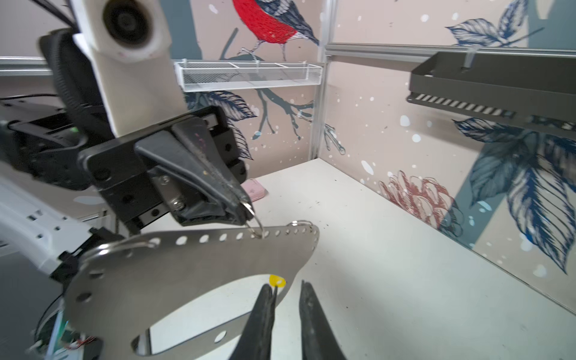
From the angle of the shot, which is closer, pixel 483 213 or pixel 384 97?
pixel 483 213

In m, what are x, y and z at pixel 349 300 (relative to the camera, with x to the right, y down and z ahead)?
(0.128, 0.237, 0.414)

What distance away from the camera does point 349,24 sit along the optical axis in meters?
0.698

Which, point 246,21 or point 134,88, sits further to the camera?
point 246,21

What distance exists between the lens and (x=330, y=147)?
0.914 meters

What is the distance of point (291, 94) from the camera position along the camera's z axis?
0.800 meters

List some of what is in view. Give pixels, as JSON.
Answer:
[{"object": "small ring", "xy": [257, 228]}, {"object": "keyring", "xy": [277, 281]}]

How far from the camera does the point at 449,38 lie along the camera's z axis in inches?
19.70

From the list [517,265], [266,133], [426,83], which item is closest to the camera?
[426,83]

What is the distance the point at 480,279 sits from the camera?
0.465 meters

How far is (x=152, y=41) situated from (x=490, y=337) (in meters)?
0.618

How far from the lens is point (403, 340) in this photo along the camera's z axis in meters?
0.360

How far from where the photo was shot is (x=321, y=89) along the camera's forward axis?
0.848 meters

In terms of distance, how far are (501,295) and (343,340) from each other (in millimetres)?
372

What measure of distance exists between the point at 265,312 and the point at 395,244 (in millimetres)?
563

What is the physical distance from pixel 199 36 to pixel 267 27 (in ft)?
0.715

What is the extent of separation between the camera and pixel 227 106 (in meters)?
0.682

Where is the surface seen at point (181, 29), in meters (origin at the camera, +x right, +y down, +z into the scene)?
(-0.279, -0.364, 0.534)
